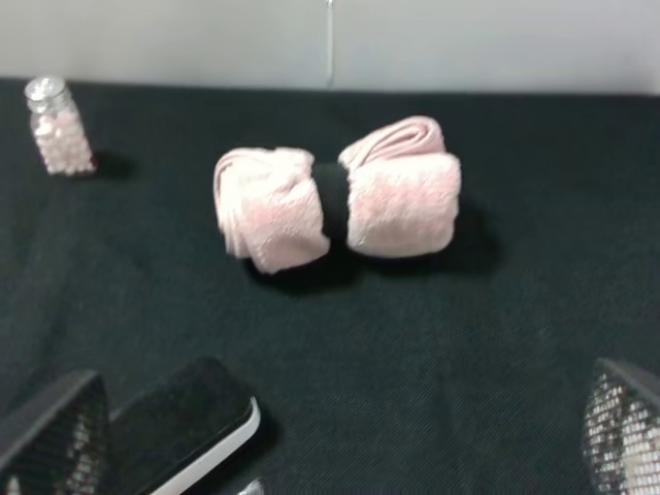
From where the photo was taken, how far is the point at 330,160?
0.579 metres

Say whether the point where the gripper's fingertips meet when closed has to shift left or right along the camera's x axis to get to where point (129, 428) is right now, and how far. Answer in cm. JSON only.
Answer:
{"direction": "left", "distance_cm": 11.9}

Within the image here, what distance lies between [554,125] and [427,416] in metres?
0.350

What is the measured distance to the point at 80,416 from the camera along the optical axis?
0.110 m

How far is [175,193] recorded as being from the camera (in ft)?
1.793

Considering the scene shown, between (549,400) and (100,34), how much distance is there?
21.03 inches

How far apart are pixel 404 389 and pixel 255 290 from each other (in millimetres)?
135

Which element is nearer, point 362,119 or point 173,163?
point 173,163

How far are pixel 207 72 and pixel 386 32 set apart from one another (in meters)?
0.190

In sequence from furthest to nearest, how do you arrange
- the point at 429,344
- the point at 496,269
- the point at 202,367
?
the point at 496,269 → the point at 429,344 → the point at 202,367

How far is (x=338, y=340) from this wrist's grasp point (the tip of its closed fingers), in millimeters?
326

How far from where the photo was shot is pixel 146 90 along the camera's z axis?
0.651 metres

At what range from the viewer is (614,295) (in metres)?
0.476

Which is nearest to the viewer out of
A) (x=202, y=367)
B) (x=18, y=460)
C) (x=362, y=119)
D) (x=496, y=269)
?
(x=18, y=460)

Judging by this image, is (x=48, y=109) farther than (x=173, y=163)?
No

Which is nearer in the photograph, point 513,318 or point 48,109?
point 513,318

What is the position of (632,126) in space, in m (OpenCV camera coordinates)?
(0.294, -0.120, 0.621)

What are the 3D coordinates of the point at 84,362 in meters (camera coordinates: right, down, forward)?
(-0.168, 0.077, 0.431)

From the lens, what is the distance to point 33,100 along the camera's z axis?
0.502m

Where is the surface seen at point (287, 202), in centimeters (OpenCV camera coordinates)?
(-3.1, -3.2, 43.9)

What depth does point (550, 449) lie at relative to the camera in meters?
0.392

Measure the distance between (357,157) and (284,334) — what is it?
0.142 m

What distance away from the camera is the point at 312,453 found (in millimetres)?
389

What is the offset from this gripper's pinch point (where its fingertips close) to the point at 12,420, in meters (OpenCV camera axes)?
(-0.050, -0.004, -0.026)

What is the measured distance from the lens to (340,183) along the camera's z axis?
458mm

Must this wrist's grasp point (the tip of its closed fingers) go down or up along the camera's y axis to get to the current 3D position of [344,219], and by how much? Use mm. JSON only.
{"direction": "up", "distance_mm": 52}

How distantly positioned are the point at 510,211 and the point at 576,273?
7.8 cm
